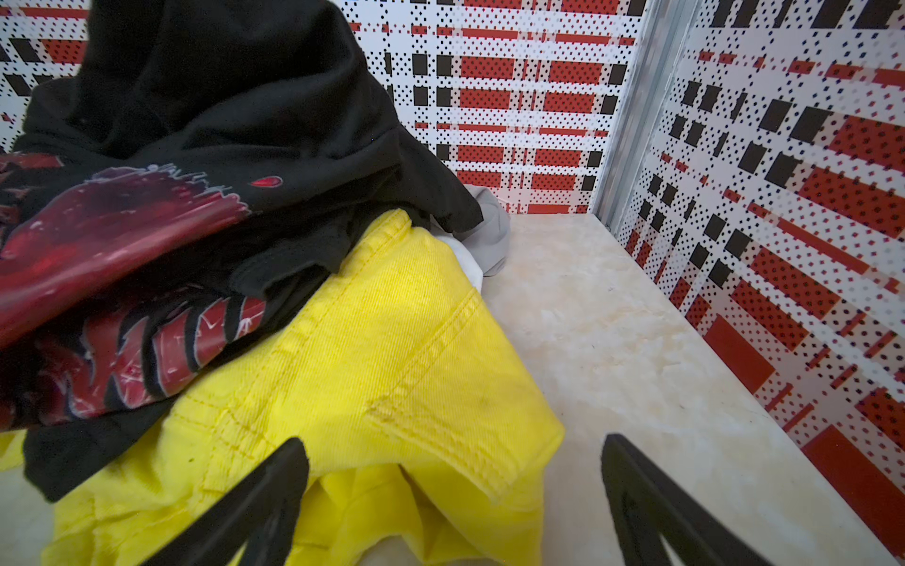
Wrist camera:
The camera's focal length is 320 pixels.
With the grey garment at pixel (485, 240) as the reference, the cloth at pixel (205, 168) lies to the left in the picture.
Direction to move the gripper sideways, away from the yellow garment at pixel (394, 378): right.
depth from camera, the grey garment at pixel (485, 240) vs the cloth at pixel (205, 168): farther
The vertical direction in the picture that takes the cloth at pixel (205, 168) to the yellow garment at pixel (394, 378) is down.
